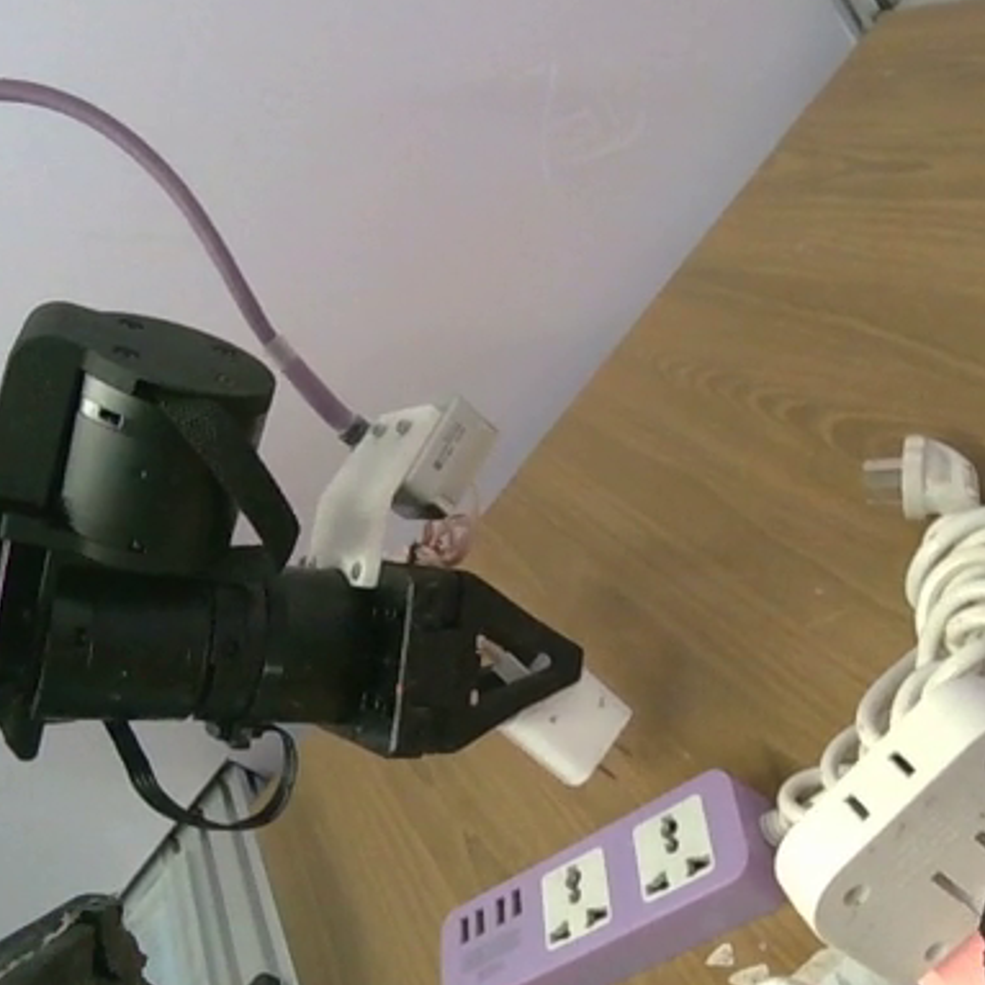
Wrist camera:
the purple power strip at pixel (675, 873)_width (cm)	5.5
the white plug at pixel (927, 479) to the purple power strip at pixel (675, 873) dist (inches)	7.2
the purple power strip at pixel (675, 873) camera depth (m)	0.378
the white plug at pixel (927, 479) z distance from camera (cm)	39.9
